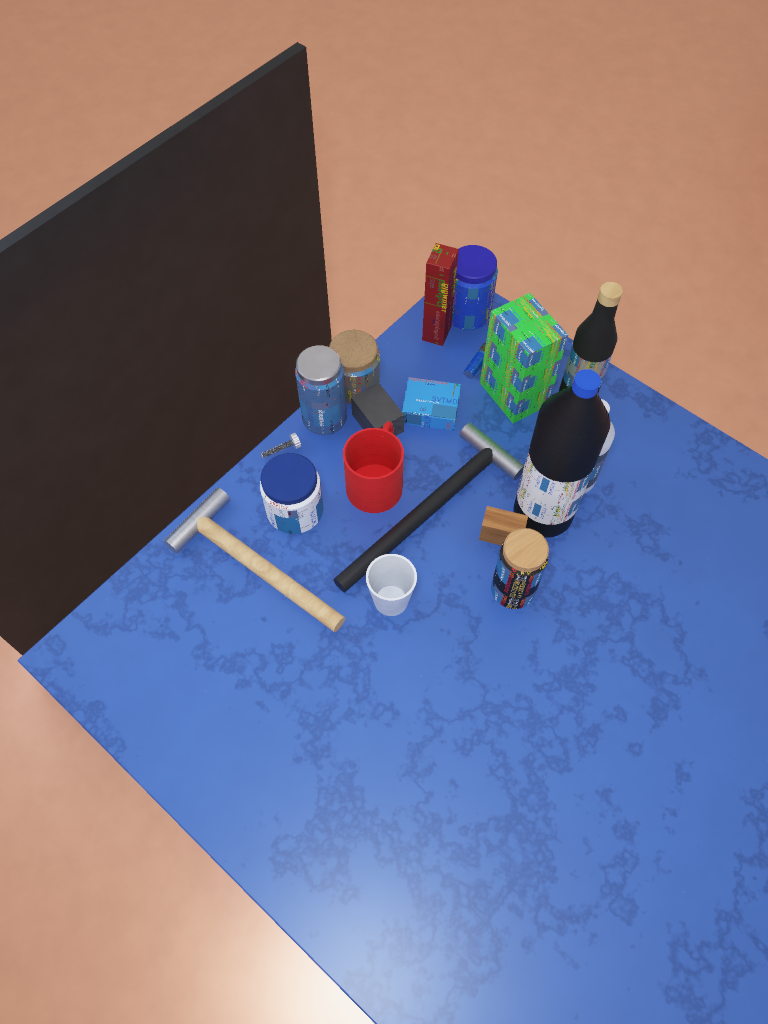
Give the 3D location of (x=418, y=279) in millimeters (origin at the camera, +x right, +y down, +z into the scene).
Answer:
(98, -662, 2398)

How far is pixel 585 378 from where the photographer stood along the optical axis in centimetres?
96.6

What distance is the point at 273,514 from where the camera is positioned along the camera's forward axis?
1178mm

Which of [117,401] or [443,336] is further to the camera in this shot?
[117,401]

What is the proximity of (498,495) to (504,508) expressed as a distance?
23 mm

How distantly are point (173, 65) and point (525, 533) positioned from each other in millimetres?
2546

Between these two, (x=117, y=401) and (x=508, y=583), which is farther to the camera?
(x=117, y=401)

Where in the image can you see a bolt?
(283, 446)

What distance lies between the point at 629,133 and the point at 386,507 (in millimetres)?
2056

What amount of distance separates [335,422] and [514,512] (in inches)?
12.02

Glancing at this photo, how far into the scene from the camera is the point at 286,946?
62.34 inches

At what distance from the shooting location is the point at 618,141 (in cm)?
268.0

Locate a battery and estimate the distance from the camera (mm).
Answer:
(475,363), 1347 mm

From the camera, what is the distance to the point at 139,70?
9.395ft

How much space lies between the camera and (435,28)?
2.97 metres

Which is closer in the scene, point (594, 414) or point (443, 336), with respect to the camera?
point (594, 414)

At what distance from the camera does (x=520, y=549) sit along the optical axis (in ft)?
3.47

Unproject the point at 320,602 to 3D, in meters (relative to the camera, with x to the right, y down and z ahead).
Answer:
(-0.086, 0.123, 1.143)

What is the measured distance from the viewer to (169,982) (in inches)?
61.24
